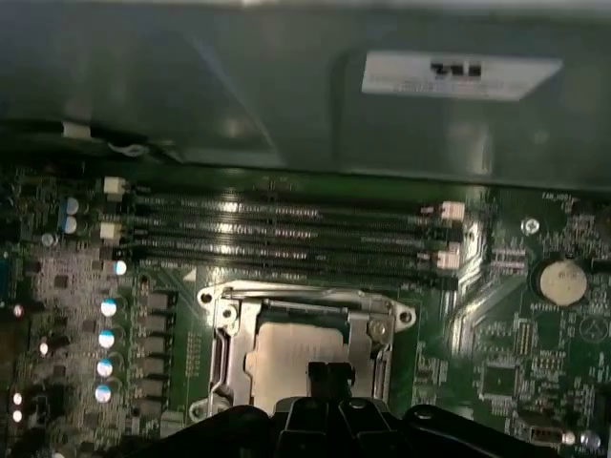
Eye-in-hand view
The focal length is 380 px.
I'm wondering how far the coin battery seen at 555,281 is from the cpu seen at 283,361. Use centimetres. A rough figure will do. Use a full sentence. The estimated distance from the coin battery seen at 555,281 to the cpu seen at 283,361 is 13 cm.
So how far away from us is point 162,424 in this picture, in centimetres? A rough figure will do. Use a full sentence. From the viewpoint of this photo, point 162,424 is 19 cm away.
If I drew a straight line from point 347,198 to point 162,424, how long would it be, in centimetres? A rough figure will do. Use a full sentence. The distance of point 347,198 from point 162,424 is about 14 cm.
Seen from the camera, which is farther off, point 99,78 or the coin battery seen at 555,281? Use a full sentence. When point 99,78 and the coin battery seen at 555,281 are compared by camera distance, the farther is the coin battery seen at 555,281.
camera to the cpu seen at 283,361 distance pls
Use centimetres. A rough figure will do. Use a full sentence. Along the camera's viewing axis, the cpu seen at 283,361 is 17 cm out.
Find the depth of point 404,291. Use centimetres. A rough figure will do. Use a full sentence. By my estimate, point 404,291 is 18 cm from the camera.
